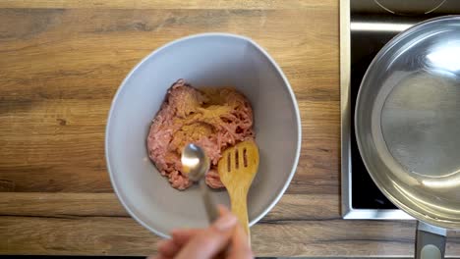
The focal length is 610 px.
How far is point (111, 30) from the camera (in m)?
0.869
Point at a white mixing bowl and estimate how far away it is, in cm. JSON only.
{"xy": [198, 73], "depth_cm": 81.7}
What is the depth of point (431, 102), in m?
0.863
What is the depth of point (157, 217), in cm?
75.6
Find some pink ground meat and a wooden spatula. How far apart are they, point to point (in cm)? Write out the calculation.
Pink ground meat: at (198, 128), depth ≈ 82.3 cm
Wooden spatula: at (239, 177), depth ≈ 77.5 cm
Gap across the image ≈ 8.3 cm
Depth gap = 82.3 - 77.5 = 4.8 cm
Straight-line distance = √(gap across the image² + depth gap²) = √(8.3² + 4.8²) = 9.6 cm
